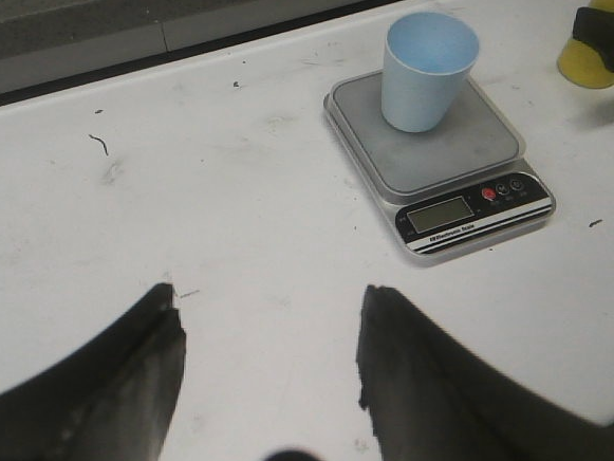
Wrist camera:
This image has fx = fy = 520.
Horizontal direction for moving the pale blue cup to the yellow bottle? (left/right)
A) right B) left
A) right
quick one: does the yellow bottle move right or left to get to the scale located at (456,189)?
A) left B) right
A) left
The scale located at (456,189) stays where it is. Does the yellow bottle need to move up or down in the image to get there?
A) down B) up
A) down
